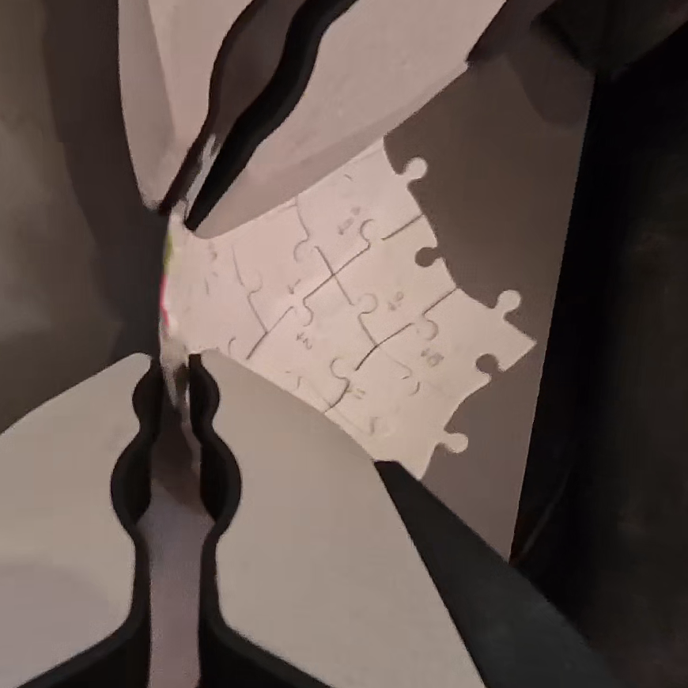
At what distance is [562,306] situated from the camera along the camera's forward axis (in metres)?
0.320

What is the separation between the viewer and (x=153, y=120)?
113 mm

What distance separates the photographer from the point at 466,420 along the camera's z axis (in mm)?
247

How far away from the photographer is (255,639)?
0.066 metres

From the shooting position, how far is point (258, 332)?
17.2cm

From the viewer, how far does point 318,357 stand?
18.6cm

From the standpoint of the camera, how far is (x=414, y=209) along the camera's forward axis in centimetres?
20.7

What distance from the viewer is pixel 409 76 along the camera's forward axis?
11.8 centimetres
